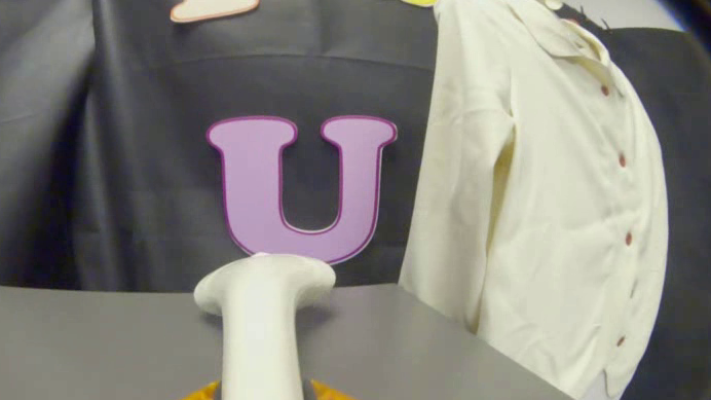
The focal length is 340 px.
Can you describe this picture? A white handheld object with a wide head is in front of a dark backdrop, with decorations on the backdrop and a piece of clothing hanging nearby.
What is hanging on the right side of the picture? It is a cream button-front shirt.
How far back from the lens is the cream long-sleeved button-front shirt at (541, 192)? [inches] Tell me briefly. Maybe 10.0 in.
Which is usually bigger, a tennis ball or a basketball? A basketball.
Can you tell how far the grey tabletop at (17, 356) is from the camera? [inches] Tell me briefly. 4.2 in or so.
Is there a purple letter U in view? Yes, there is.
